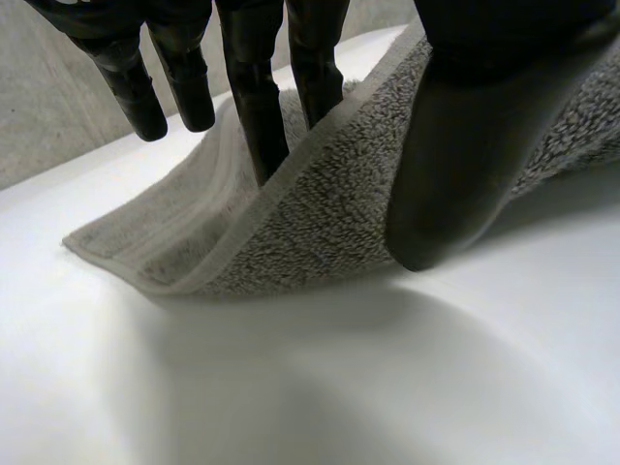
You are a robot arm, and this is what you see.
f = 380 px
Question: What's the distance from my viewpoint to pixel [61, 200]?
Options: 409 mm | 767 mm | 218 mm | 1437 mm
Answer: 409 mm

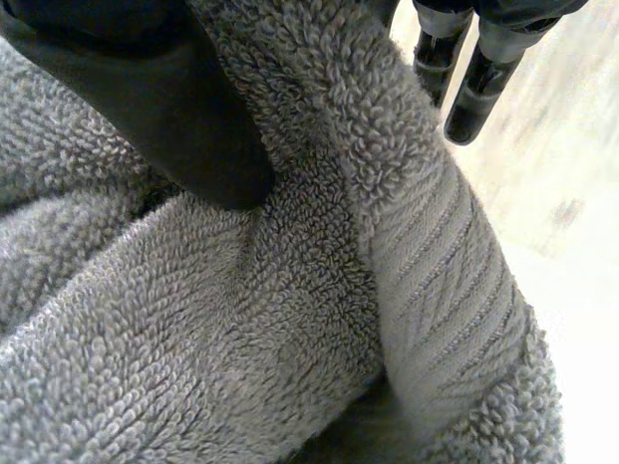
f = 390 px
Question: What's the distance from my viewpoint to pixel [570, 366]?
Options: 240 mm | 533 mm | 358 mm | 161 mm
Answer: 358 mm

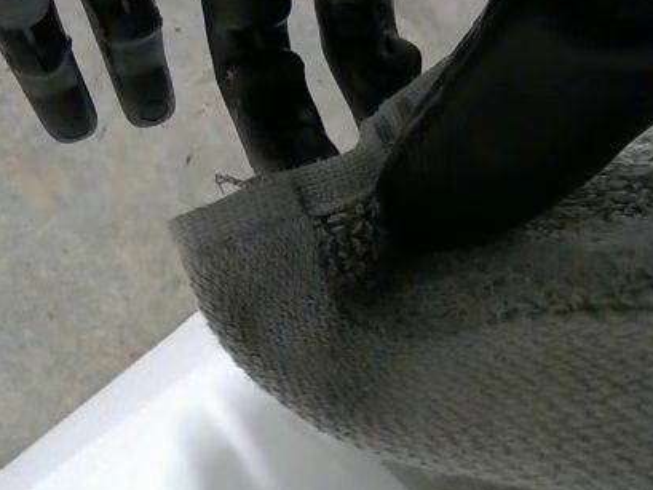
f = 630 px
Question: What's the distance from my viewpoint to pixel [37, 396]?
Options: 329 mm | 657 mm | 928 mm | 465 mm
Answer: 465 mm

